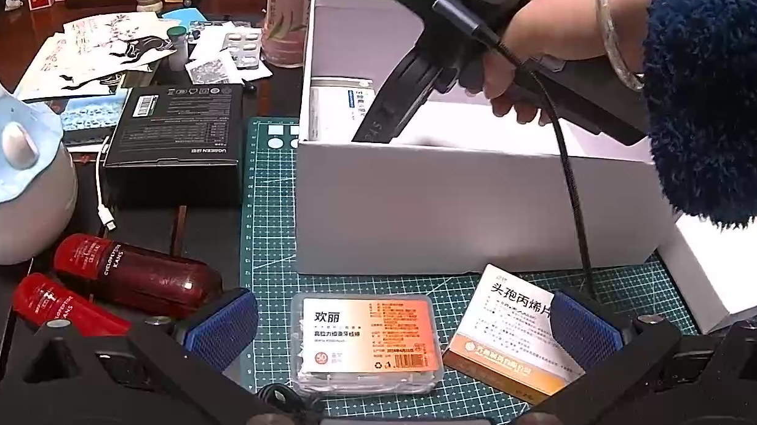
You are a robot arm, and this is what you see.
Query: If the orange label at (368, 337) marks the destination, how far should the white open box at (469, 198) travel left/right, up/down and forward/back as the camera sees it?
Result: left: 2.2 inches, then down: 2.9 inches, then back: 0.9 inches
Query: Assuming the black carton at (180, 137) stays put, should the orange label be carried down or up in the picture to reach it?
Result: up
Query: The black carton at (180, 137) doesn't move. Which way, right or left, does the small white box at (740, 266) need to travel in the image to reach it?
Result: left
